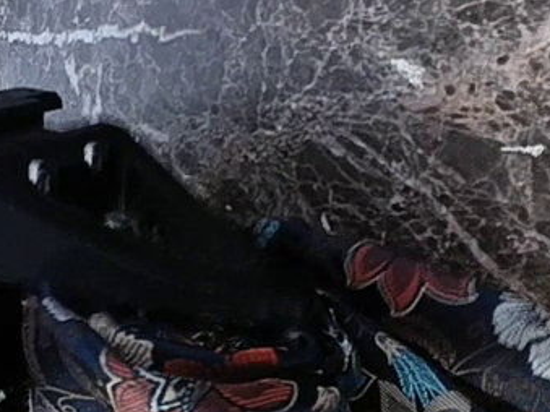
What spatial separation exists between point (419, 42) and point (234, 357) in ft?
0.233

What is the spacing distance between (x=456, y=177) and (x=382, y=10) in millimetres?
39

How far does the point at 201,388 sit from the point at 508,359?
0.185 feet

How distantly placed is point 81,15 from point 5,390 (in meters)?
0.150

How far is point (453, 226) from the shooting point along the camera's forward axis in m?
0.107

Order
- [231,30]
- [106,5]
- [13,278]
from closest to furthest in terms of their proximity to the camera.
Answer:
1. [13,278]
2. [231,30]
3. [106,5]

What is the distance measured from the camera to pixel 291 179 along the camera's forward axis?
0.136 m

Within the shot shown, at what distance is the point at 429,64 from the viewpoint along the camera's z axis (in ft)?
0.352

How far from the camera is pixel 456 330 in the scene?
103 mm

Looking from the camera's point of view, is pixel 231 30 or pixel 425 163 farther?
pixel 231 30

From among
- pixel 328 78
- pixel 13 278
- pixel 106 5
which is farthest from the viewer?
pixel 106 5

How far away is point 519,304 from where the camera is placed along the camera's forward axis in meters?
0.097

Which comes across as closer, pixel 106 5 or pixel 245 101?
pixel 245 101

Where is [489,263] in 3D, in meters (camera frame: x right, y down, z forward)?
(0.041, 0.011, 0.102)

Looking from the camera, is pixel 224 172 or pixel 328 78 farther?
pixel 224 172

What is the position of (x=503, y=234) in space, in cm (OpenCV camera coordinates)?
(4.3, 0.5, 9.9)

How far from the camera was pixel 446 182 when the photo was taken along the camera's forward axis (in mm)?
107

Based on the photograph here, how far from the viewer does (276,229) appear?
0.138 metres

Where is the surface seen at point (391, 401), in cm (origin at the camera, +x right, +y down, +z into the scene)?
(2.4, 3.8, 10.4)

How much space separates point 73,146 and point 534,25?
105mm

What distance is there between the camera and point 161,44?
0.170m

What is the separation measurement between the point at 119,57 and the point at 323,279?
0.116 meters

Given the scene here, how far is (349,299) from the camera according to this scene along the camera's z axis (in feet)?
0.386
